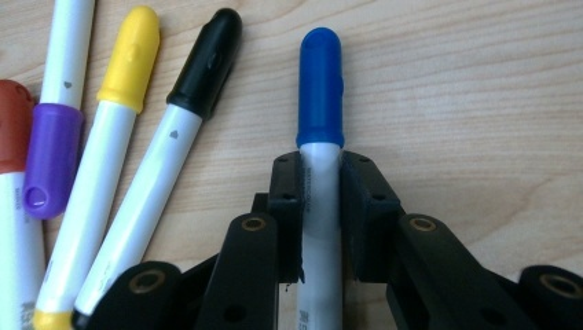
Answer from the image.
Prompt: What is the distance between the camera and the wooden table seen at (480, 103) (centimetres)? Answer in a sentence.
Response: Looking through the camera, the wooden table seen at (480, 103) is about 11.0cm away.

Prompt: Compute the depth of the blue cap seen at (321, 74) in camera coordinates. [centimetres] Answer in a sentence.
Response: Seen from the camera, the blue cap seen at (321, 74) lies at a depth of 9.3cm.

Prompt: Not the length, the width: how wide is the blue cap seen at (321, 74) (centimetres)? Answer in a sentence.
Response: Side to side, the width of the blue cap seen at (321, 74) is about 1.4cm.

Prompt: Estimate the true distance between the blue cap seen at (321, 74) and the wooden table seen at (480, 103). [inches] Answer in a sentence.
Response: The distance from the blue cap seen at (321, 74) to the wooden table seen at (480, 103) is 2.5in.

